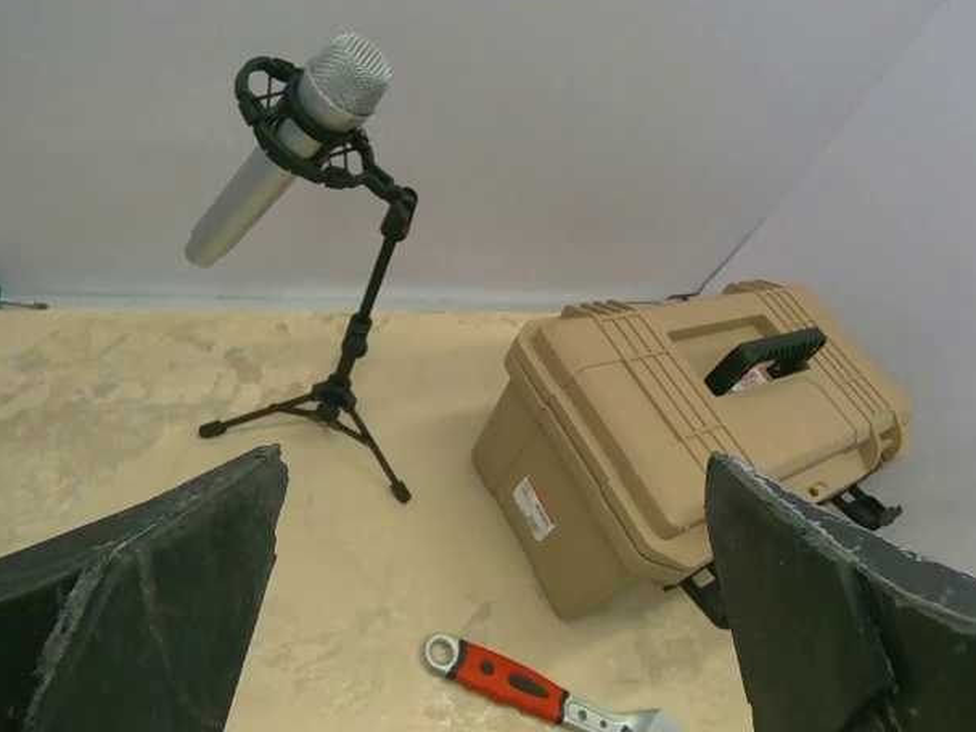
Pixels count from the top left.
Q1. Along the image's horizontal axis, which side of the tripod stand located at <269, 111> do the jaws fall on?
A1. Right

Q2. Do your fingertips sit right of the microphone located at <344, 81>?
A2. Yes

